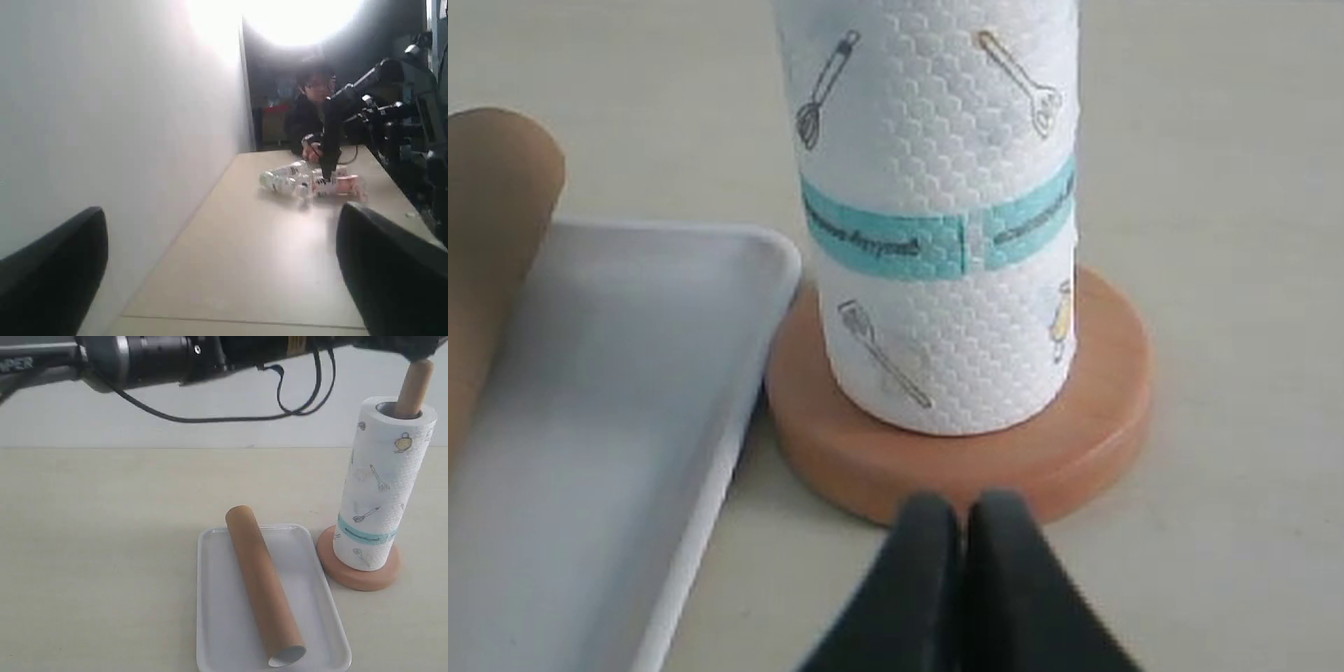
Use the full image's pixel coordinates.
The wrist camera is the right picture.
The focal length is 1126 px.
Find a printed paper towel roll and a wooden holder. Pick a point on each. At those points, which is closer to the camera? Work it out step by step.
Printed paper towel roll: at (932, 90), depth ≈ 25.2 cm
Wooden holder: at (958, 448), depth ≈ 33.5 cm
Compare the depths: 25.2 < 33.5
Closer to the camera: printed paper towel roll
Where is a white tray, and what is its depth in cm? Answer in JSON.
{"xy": [612, 507], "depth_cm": 34.5}
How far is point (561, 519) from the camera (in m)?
0.342
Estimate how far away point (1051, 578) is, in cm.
9.7
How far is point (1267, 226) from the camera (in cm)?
46.3
